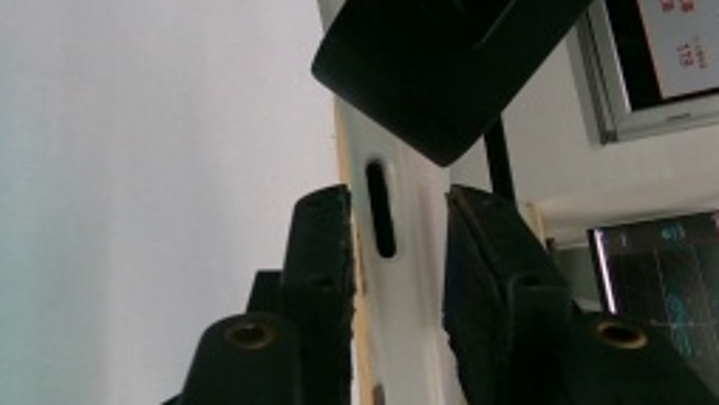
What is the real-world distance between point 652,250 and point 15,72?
1800mm

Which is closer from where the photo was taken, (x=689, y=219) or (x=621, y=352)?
(x=621, y=352)

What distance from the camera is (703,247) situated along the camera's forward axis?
5.578 ft

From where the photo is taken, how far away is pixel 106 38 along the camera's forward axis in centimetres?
24.7

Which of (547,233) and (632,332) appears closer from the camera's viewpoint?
(632,332)

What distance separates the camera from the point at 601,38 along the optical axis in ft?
4.699

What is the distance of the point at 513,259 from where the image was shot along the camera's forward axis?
8.1 centimetres

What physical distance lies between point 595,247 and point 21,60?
176.4 centimetres

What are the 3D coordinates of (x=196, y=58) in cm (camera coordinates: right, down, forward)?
(-8.4, -7.4, 31.5)

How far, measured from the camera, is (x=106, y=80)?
9.54 inches

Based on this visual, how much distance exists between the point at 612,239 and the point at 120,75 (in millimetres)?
1723

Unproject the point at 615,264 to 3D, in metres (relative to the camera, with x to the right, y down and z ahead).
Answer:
(0.720, 0.175, 1.745)

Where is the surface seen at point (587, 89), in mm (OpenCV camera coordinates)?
(524, -261, 1426)

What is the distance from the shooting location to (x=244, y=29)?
37.6 centimetres

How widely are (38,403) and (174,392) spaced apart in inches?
2.74

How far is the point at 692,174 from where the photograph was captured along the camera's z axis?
1339mm

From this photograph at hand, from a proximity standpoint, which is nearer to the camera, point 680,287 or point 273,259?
point 273,259

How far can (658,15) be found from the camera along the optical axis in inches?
55.19

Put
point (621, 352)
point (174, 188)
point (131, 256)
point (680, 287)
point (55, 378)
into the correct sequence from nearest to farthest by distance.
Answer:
point (621, 352) < point (55, 378) < point (131, 256) < point (174, 188) < point (680, 287)

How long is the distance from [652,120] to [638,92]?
0.238 feet

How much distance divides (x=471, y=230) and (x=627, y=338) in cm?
2.7

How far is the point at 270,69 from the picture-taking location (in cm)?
40.4

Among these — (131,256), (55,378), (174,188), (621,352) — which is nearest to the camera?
(621,352)
